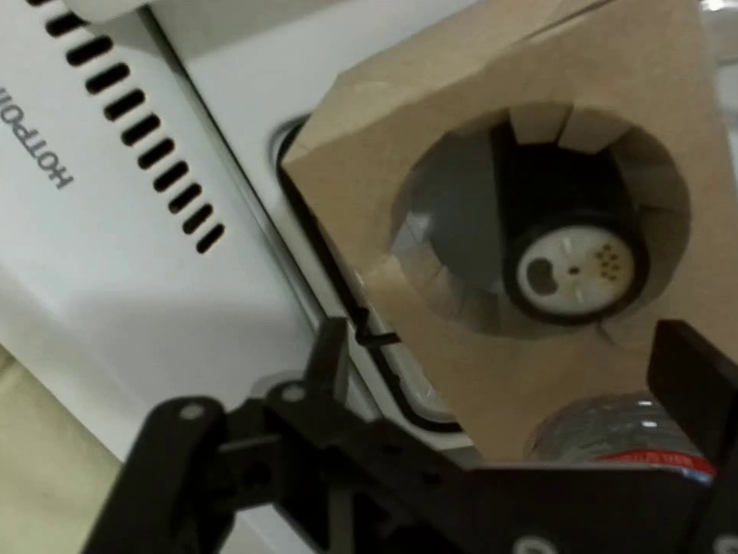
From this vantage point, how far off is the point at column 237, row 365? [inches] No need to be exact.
It's 11 in away.
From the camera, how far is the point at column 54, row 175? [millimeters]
It's about 201 mm away.
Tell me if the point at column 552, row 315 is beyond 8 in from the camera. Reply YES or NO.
NO
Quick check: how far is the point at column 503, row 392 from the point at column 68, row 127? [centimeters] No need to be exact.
~18 cm
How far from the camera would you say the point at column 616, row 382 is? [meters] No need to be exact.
Looks like 0.19 m.
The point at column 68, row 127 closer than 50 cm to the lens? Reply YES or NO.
YES
